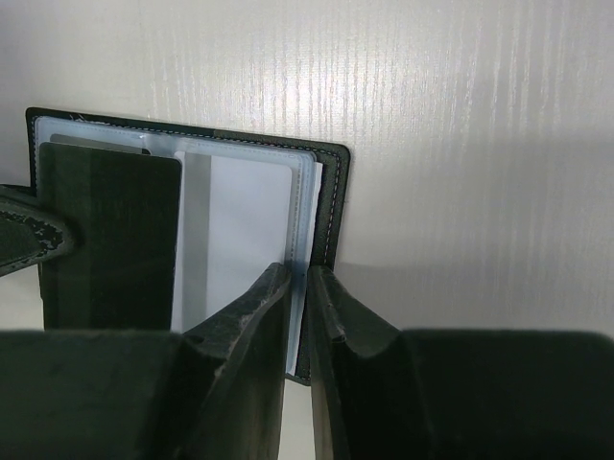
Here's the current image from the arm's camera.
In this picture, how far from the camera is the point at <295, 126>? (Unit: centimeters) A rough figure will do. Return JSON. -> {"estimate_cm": 15}
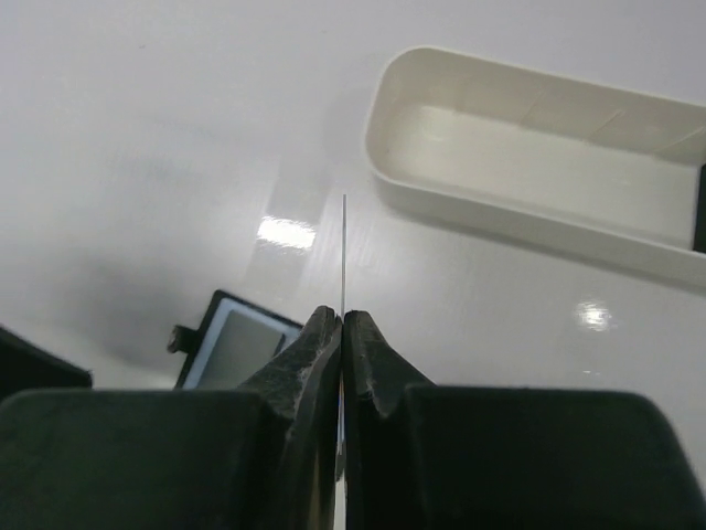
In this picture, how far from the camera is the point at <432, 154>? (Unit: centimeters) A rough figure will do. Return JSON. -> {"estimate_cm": 37}
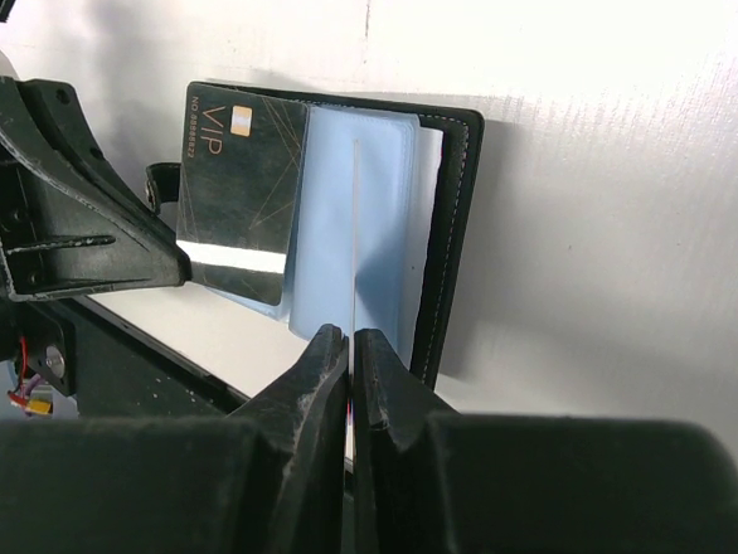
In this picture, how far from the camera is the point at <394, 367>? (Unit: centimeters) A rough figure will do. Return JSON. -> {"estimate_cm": 10}
